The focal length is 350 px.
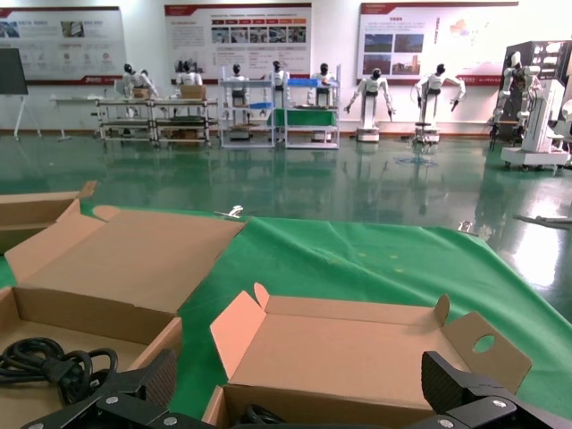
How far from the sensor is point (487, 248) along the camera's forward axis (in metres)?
0.666

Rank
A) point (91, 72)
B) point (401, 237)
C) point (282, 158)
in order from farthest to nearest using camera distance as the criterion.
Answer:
point (91, 72) > point (282, 158) > point (401, 237)

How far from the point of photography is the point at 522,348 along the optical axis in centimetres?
41.9

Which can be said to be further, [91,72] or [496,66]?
[91,72]

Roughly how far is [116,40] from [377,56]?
416.8 centimetres

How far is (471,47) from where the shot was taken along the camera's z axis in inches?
194.06

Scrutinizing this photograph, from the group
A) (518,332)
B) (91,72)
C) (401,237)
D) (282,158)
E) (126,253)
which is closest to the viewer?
(518,332)

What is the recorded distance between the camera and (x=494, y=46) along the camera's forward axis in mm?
4873

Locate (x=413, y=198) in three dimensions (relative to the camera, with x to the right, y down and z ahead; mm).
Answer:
(1091, -148, 3038)

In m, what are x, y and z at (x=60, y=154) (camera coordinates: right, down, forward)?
(-3.113, -0.845, 4.746)

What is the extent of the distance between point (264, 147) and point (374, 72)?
1832mm

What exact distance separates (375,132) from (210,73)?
9.362 feet

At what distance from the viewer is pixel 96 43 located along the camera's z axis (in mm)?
5648

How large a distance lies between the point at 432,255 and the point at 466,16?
5.521 m

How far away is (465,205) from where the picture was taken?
114.61 inches

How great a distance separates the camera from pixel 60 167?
13.254ft

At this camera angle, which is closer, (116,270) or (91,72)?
(116,270)

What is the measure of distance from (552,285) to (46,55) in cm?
729.8

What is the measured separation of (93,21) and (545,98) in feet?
21.029

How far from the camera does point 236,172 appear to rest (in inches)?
153.11

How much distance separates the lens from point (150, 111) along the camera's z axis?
5361 millimetres

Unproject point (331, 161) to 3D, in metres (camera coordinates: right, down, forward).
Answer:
(0.532, -0.670, 4.304)

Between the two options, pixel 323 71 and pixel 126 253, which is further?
pixel 323 71
